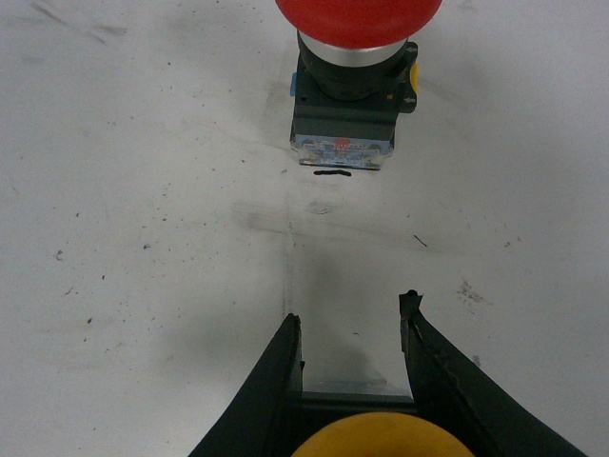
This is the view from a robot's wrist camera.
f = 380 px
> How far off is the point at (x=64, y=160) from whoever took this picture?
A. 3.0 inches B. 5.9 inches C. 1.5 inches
B. 5.9 inches
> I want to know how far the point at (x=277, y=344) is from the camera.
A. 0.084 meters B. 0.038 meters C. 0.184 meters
A. 0.084 meters
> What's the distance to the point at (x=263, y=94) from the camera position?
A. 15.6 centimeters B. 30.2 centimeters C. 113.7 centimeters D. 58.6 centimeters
A. 15.6 centimeters
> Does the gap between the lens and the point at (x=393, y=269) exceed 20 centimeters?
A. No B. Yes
A. No
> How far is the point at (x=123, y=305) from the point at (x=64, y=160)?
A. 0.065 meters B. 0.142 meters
A. 0.065 meters
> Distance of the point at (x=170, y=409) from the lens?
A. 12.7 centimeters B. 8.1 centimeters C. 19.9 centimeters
A. 12.7 centimeters
